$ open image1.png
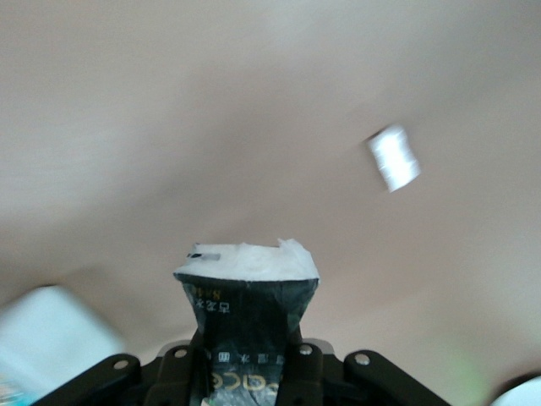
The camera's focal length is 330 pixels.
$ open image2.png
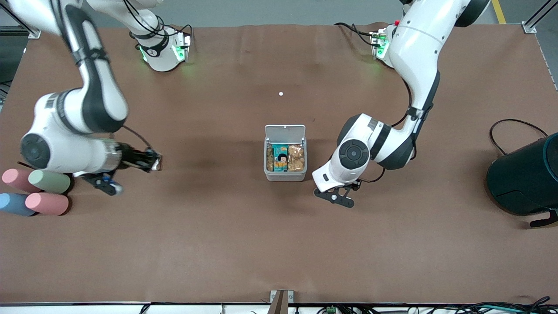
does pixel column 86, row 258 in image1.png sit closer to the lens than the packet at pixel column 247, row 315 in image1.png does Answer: nope
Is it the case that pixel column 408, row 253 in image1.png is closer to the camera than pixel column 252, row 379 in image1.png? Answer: nope
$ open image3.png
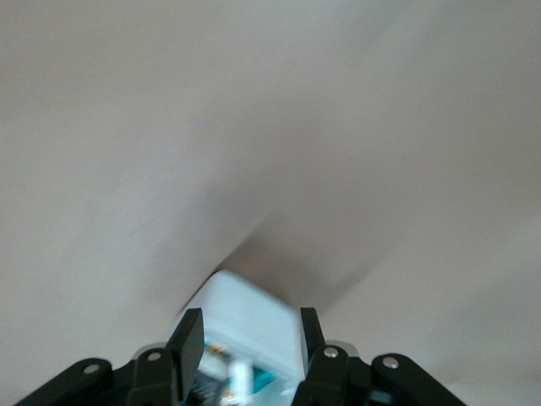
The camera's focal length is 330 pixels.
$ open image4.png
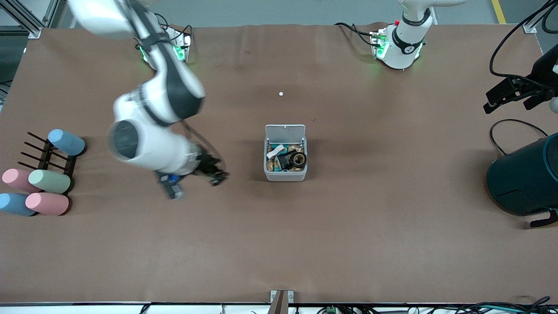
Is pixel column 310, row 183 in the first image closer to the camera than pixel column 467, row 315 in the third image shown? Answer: yep
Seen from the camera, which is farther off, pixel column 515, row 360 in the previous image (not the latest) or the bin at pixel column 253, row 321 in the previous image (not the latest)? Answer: pixel column 515, row 360 in the previous image (not the latest)
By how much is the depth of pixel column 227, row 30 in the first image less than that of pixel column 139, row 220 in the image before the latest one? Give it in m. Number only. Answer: 0.128
